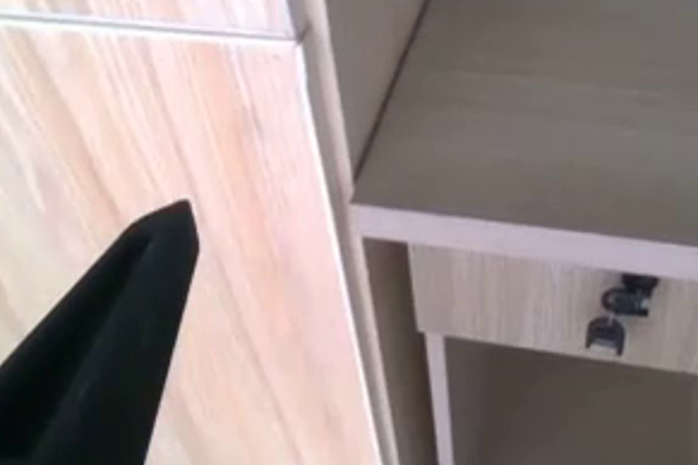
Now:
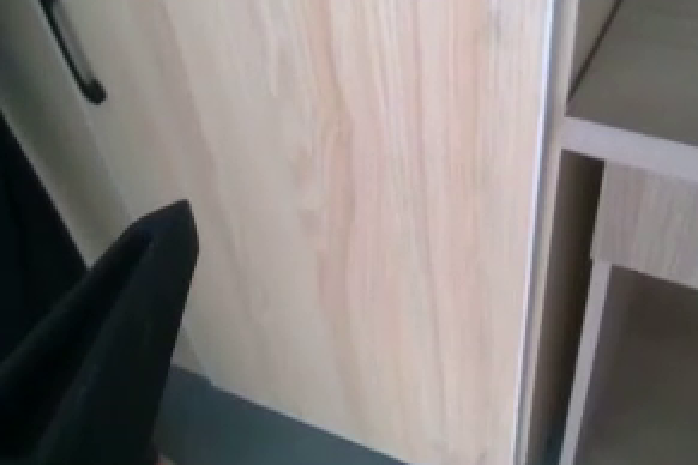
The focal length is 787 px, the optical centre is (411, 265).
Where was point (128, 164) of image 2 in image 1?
out of view
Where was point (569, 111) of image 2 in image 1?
[356, 196]
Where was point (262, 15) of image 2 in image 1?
[4, 132]
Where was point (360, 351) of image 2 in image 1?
[212, 446]
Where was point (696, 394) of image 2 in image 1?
[572, 415]
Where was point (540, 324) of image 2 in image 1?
[386, 398]
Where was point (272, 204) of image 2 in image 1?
hidden
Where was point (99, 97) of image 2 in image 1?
out of view
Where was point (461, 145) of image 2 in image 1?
[254, 240]
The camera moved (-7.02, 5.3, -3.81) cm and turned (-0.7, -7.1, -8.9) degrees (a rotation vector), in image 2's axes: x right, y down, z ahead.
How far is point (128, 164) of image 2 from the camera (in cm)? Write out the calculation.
In image 1: out of view, so can't triangulate
Depth ≈ 75.0 cm
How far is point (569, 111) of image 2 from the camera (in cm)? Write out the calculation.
In image 1: (356, 196)
Lens distortion: small
With the camera's turn undone = (356, 196) rotated by (0.7, 7.1, 8.9) degrees = (465, 186)
Disparity in x = 465 - 569 = -104 px
Pixels from centre = 465 - 411 = 54 px
Depth = (focal length · move right - pixels from centre · move ahead) / disparity = (787 · (-7.02) - 54 · (-3.81)) / (-104) = (-5524.74 - (-205.74)) / (-104) = -5319 / (-104) = 51.1 cm
